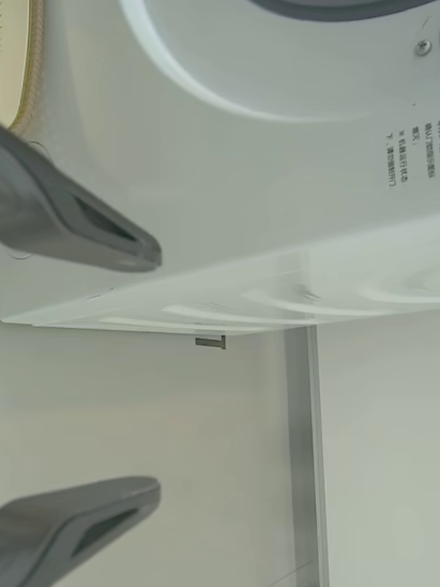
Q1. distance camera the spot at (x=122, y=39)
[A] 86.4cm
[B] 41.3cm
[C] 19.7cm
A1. B

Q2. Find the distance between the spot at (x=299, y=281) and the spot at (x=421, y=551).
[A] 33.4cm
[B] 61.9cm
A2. B

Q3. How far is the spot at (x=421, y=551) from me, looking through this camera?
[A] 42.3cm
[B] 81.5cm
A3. B

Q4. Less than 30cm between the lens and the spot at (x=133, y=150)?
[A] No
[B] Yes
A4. A

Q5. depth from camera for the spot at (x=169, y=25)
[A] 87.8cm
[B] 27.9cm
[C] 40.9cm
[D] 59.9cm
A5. C

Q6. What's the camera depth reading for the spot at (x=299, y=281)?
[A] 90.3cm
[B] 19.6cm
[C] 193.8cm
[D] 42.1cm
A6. D

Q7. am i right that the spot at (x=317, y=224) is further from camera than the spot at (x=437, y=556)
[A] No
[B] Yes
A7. A

